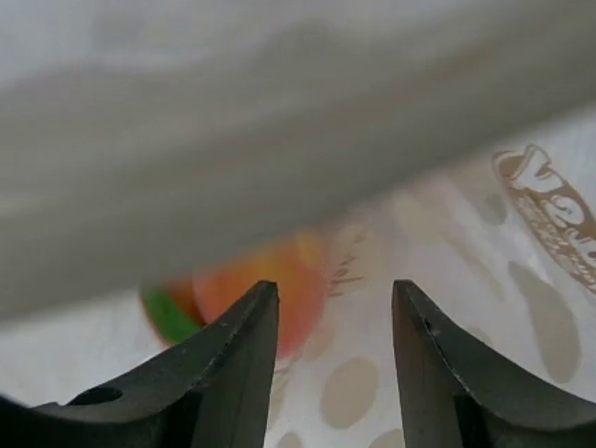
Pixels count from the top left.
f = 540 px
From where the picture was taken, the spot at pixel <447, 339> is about 9.7 centimetres away.
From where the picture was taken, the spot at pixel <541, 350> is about 24.1 centimetres away.
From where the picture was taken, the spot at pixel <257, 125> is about 24.7 centimetres away.
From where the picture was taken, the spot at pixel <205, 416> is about 7.1 centimetres away.
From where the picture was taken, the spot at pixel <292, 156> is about 24.7 centimetres away.
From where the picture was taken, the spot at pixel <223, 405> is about 8.0 centimetres away.
